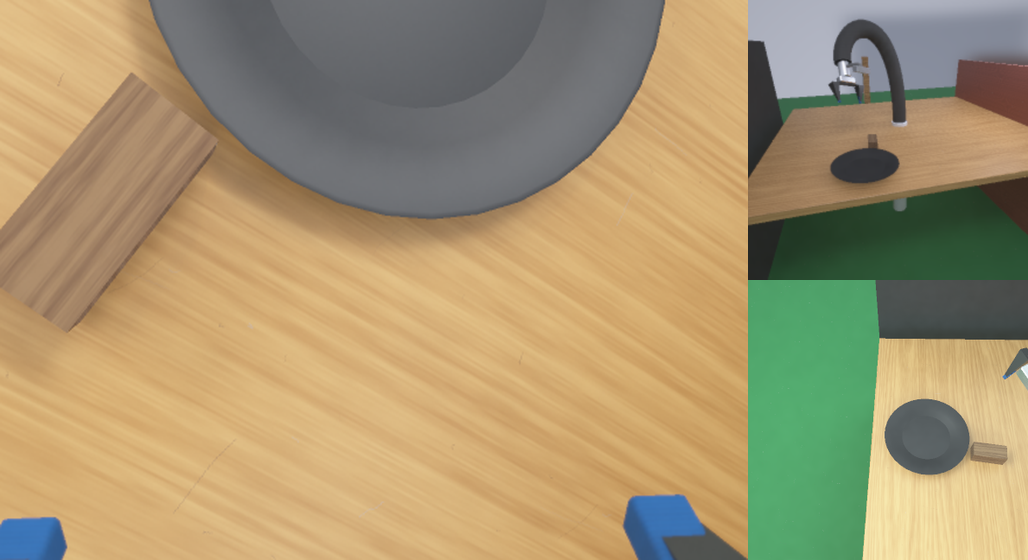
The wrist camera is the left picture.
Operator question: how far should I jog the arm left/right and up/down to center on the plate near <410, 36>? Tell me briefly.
38mm to the right and 35mm up.
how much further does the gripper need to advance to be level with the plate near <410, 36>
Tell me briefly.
Approximately 258mm.
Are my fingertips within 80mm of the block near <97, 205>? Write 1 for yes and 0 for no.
0
